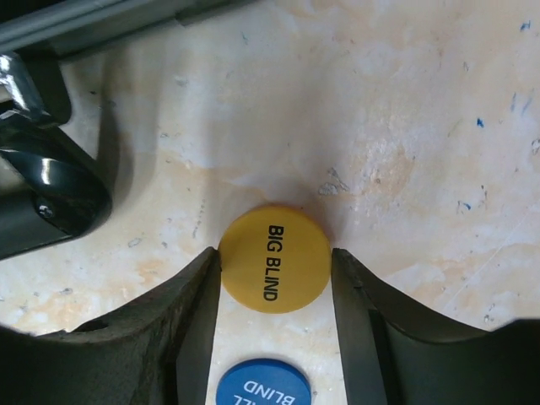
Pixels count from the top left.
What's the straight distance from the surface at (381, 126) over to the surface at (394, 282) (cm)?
My estimate is 7.0 cm.
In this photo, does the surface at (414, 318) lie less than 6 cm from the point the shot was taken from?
No
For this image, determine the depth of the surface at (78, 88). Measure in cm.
The depth is 13.9 cm.
